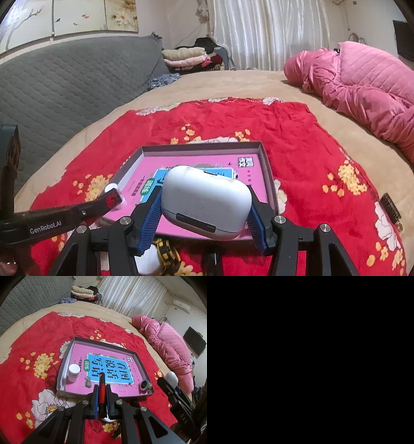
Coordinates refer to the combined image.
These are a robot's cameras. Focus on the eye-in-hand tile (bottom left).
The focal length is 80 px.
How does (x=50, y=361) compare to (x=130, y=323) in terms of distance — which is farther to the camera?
(x=130, y=323)

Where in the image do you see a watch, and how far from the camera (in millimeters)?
[145,386], 242 millimeters

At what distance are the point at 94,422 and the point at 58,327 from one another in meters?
0.43

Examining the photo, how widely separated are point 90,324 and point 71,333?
173 millimetres

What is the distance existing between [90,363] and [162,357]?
0.75 meters

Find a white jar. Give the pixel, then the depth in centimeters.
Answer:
(74, 371), 16.7 centimeters

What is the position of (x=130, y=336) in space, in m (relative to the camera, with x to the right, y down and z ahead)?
(0.218, -0.233, 0.566)

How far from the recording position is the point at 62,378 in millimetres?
186

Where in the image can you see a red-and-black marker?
(102, 392)

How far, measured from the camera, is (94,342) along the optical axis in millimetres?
319

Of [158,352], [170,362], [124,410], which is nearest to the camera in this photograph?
[124,410]

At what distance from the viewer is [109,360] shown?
30.7cm

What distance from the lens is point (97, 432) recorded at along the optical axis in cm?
14.0

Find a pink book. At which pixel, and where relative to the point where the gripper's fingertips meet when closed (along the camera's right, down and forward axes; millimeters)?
[80, 351], offset (-83, -92, 155)

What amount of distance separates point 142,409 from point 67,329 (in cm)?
42.2

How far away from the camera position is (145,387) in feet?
0.78

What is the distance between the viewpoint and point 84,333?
13.89 inches

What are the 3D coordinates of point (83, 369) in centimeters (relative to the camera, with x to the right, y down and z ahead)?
(-5.9, 0.9, 23.8)

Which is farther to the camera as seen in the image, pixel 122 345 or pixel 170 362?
pixel 170 362

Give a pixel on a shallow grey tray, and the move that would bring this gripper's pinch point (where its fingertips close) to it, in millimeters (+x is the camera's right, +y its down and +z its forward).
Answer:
(62,371), offset (-104, -21, 57)

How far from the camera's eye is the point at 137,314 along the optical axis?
2.27m

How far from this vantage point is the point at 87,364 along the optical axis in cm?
25.7
